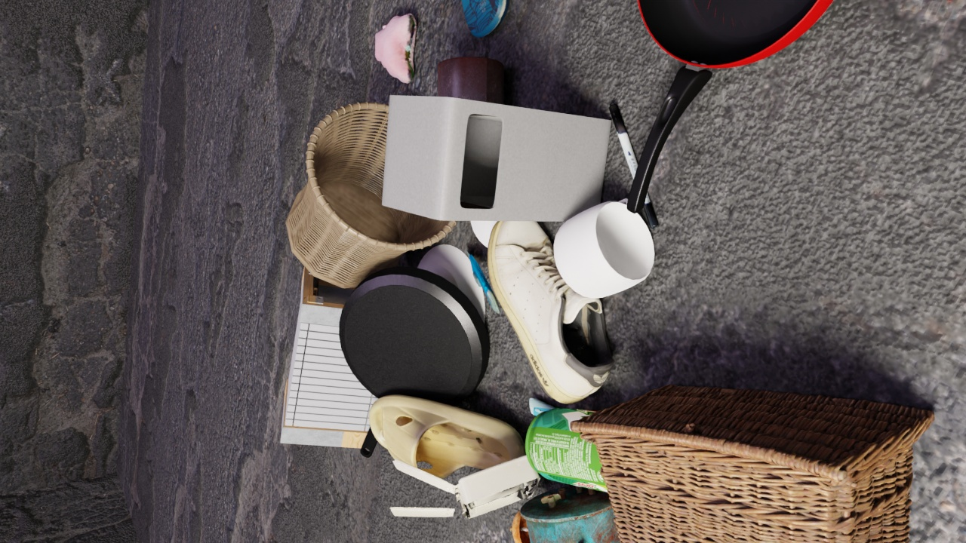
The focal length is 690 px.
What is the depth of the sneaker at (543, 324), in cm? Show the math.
Edges: (499, 221), (588, 397)
True size across the line of sight: about 22.7 cm
Size in the image = sqrt((588 - 499)^2 + (397 - 221)^2) = 197 px
Depth = focal length * true size / size in the image = 690 * 22.7 / 197 = 79.5 cm
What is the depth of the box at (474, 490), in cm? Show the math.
Edges: (397, 470), (530, 465)
True size across the line of sight: about 16.4 cm
Size in the image = sqrt((530 - 397)^2 + (470 - 465)^2) = 133 px
Depth = focal length * true size / size in the image = 690 * 16.4 / 133 = 85.1 cm
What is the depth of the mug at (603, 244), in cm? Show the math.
Edges: (553, 249), (654, 249)
True size across the line of sight: about 10.9 cm
Size in the image = 654 - 553 = 101 px
Depth = focal length * true size / size in the image = 690 * 10.9 / 101 = 74.5 cm
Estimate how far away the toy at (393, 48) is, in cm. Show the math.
Edges: (407, 13), (402, 82)
True size across the line of sight: about 10.8 cm
Size in the image = sqrt((407 - 402)^2 + (82 - 13)^2) = 69 px
Depth = focal length * true size / size in the image = 690 * 10.8 / 69 = 108.0 cm
